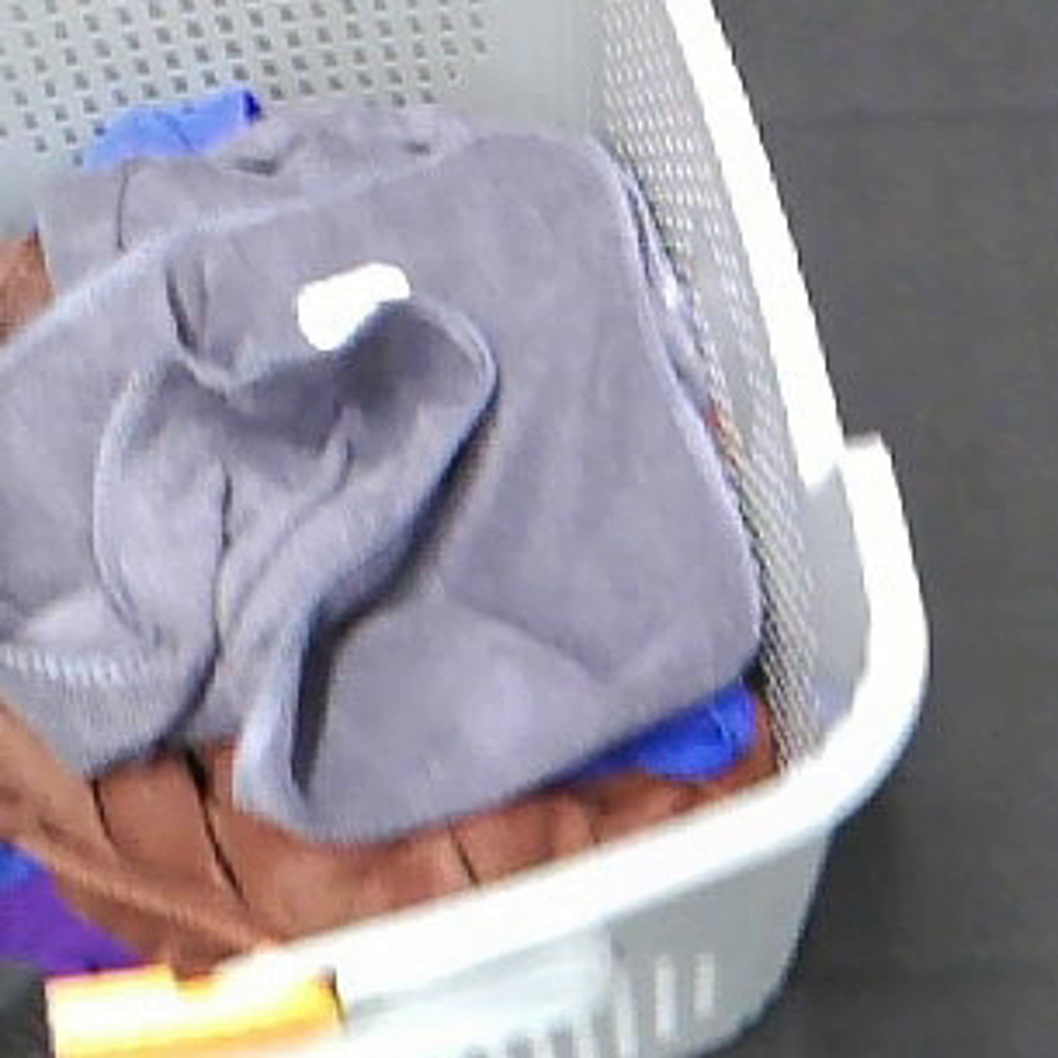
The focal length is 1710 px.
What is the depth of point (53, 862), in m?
0.443
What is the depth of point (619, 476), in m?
0.483
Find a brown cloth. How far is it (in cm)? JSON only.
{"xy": [154, 851], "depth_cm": 44.3}
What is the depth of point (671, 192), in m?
0.502
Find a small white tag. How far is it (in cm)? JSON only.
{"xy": [341, 303], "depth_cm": 45.2}
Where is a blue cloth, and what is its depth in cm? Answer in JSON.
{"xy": [154, 130], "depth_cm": 58.0}
